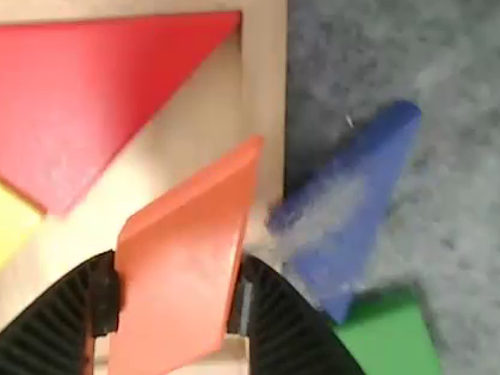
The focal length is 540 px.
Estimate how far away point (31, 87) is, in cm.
13.2
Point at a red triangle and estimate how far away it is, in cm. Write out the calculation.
Position in the image: (39, 102)
Edge pixels: (25, 25), (37, 205)
Size in the image = sqrt((37 - 25)^2 + (205 - 25)^2) = 180 px
True size: about 4.7 cm
Depth = focal length * true size / size in the image = 540 * 4.7 / 180 = 14.1 cm
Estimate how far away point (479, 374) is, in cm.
18.5
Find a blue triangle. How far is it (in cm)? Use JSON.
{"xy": [328, 260], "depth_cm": 15.6}
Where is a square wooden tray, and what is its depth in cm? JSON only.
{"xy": [233, 97], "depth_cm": 13.7}
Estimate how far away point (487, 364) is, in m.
0.18
